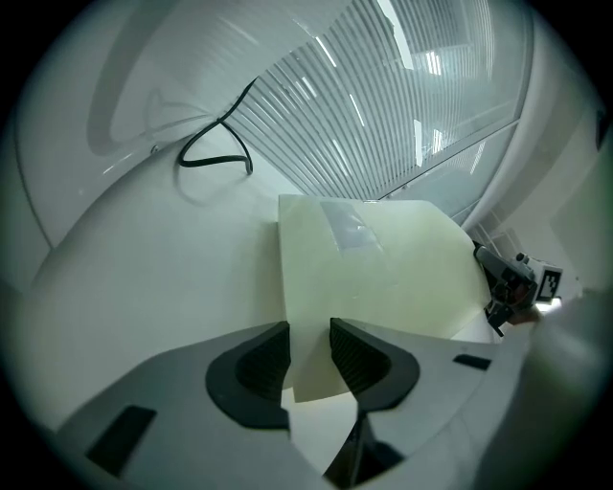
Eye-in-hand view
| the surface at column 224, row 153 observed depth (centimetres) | 21.9 |
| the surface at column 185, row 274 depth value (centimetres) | 9.7 |
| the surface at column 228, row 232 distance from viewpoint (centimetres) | 15.9 |
